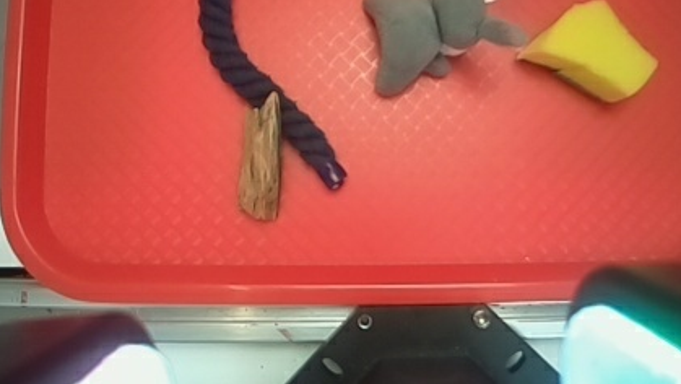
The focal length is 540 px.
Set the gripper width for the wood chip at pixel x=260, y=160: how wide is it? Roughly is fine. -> Around 20 mm.
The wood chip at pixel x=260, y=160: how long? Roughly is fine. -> Around 61 mm.
